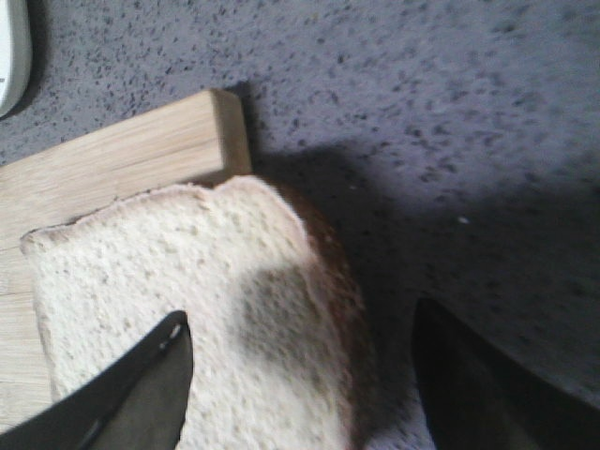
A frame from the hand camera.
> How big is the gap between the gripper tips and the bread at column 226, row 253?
Around 41 mm
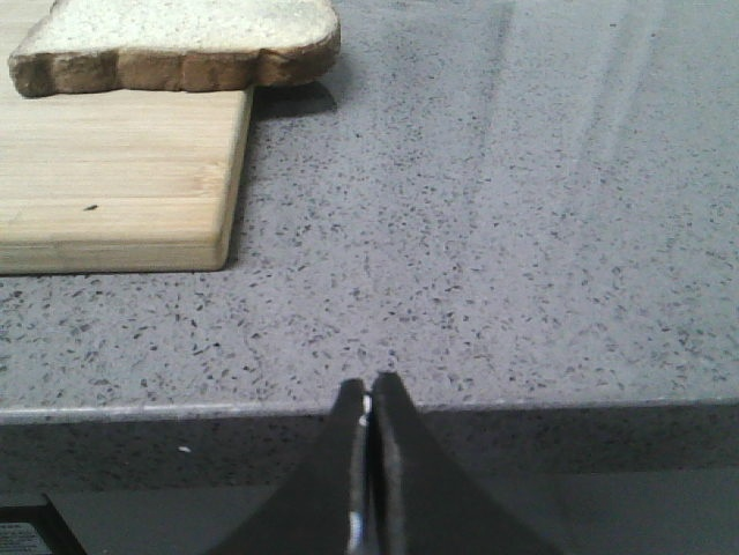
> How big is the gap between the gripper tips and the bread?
Around 212 mm
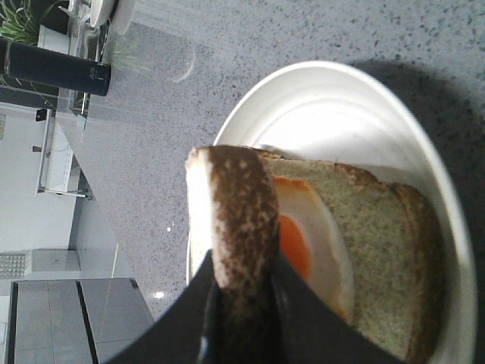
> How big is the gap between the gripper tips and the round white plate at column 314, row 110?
Around 113 mm
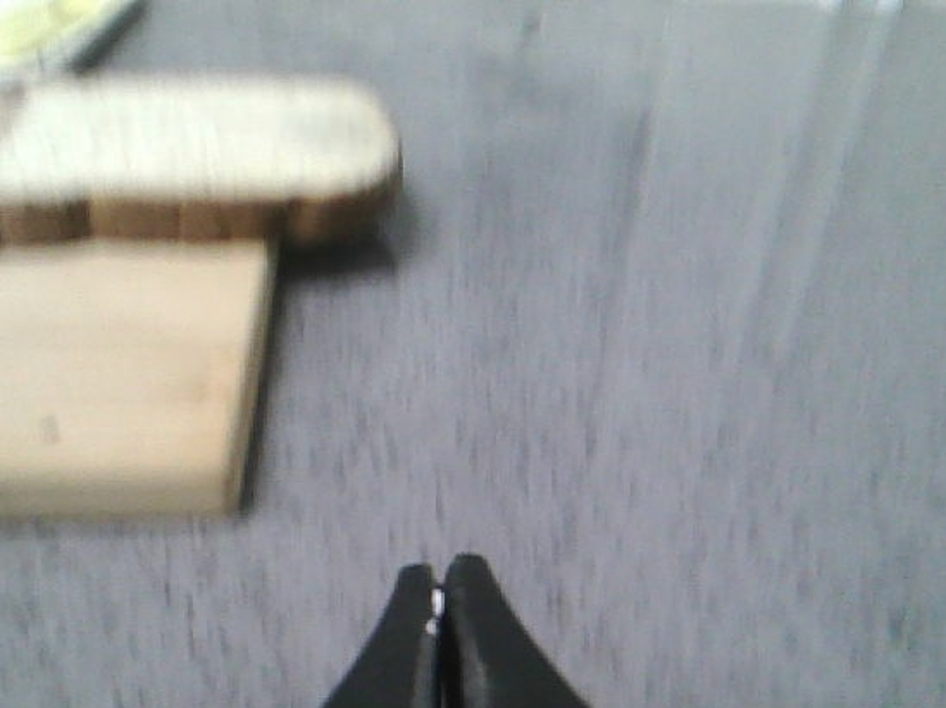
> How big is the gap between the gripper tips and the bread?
Around 218 mm
